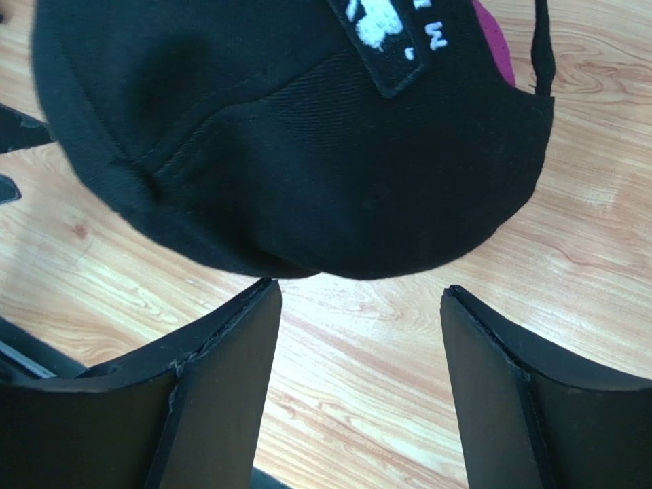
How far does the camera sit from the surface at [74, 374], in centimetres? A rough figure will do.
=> 44
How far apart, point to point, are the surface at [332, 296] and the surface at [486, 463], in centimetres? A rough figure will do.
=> 25
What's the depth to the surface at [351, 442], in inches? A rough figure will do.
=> 13
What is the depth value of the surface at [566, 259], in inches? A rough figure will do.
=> 11
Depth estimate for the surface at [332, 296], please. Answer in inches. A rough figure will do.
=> 13
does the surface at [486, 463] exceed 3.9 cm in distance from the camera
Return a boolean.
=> true
